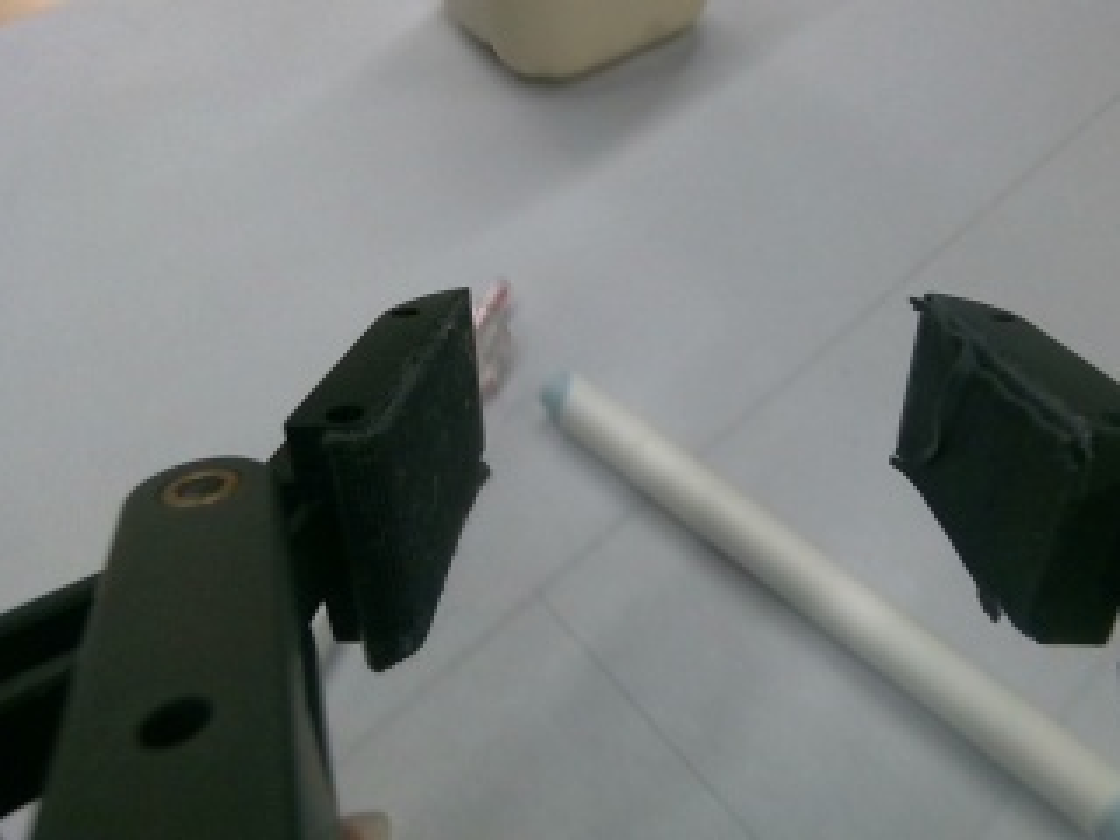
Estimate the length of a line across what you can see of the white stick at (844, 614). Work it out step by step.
Physical size ~ 1.3 cm
Edge pixels: (829, 635), (867, 585)
Apparent size = sqrt((867 - 829)**2 + (635 - 585)**2) = 63 px
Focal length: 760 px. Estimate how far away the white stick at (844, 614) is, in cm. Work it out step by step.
Depth = focal length * physical size / apparent size = 760 * 1.3 / 63 = 15.7 cm
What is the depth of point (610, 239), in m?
0.218
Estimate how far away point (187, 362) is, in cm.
19.7
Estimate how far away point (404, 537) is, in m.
0.082
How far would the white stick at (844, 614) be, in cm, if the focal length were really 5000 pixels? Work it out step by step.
Depth = focal length * physical size / apparent size = 5000 * 1.3 / 63 = 103.2 cm
